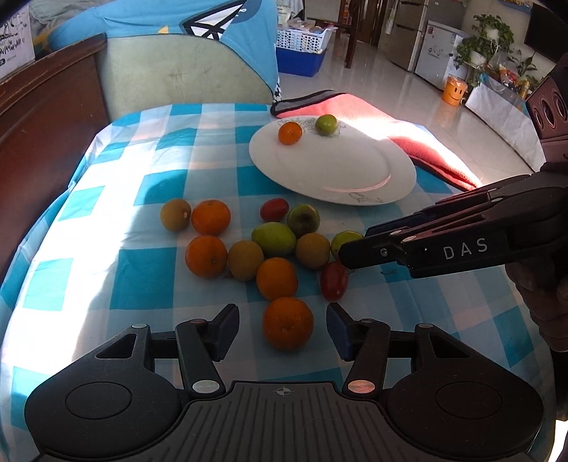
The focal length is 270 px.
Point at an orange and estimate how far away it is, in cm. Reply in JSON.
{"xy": [287, 328], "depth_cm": 15.4}
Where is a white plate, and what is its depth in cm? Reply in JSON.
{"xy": [355, 178], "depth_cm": 28.6}
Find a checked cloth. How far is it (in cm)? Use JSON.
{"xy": [117, 198], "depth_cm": 24.9}
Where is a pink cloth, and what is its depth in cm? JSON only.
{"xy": [408, 142], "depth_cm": 32.8}
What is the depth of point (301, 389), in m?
0.059
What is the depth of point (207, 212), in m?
0.210
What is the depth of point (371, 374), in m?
0.064
